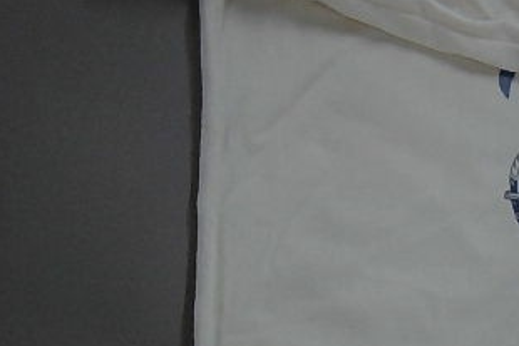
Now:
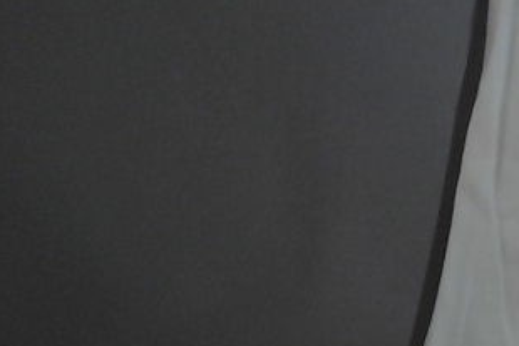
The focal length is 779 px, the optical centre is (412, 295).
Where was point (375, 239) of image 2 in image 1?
out of view
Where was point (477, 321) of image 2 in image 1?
out of view
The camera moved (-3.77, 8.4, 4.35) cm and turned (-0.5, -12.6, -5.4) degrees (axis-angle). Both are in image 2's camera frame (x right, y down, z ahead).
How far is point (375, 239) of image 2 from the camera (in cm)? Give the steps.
In image 1: out of view, so can't triangulate
Depth ≈ 20.9 cm
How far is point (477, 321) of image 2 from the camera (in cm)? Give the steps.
In image 1: out of view, so can't triangulate
Depth ≈ 21.4 cm
